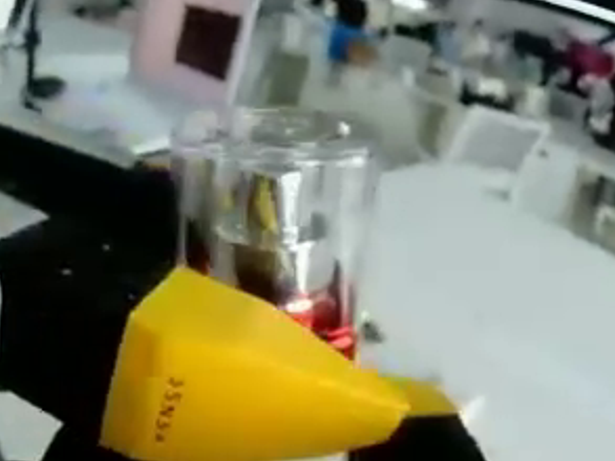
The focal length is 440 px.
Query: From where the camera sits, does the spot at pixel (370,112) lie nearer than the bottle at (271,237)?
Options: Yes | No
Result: No
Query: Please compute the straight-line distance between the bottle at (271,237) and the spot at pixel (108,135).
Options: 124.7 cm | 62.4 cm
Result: 62.4 cm
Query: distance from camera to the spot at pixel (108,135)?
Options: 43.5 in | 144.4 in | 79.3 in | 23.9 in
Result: 23.9 in
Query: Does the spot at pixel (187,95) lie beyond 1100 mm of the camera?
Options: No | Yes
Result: No
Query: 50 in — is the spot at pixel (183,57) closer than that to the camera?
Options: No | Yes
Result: Yes
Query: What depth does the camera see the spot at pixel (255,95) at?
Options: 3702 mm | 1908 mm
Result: 3702 mm
